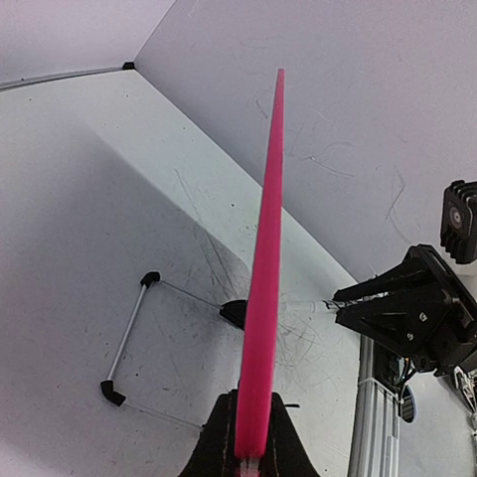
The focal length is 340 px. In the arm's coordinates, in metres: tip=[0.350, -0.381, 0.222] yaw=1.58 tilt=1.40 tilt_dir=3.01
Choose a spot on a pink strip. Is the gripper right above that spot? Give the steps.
Pink strip: at (254, 388)
Spot straight below the gripper: (80, 466)
Gap right in the image ≈ -0.022 m (measured in the arm's xy plane; from this camera angle, the point appears right of the landing spot)
Gap up in the image ≈ -0.011 m (measured in the arm's xy plane; from this camera angle, the point appears above the landing spot)
Image right, in the arm's axes = (cos(yaw), sin(yaw)) = (cos(1.58), sin(1.58)) = (-0.009, 1.000)
Image up, in the arm's axes = (-sin(yaw), cos(yaw)) = (-1.000, -0.009)
Move = gap right * image right + gap up * image up = -0.022 * (-0.009, 1.000) + (-0.011) * (-1.000, -0.009) = (0.011, -0.022) m
Target = tip + move = (0.350, -0.381) + (0.011, -0.022) = (0.361, -0.403) m
Distance to move = sqrt(0.011^2 + (-0.022)^2) = 0.025 m
Lined up (within 0.02 m)? 0.025 >= 0.02, so no
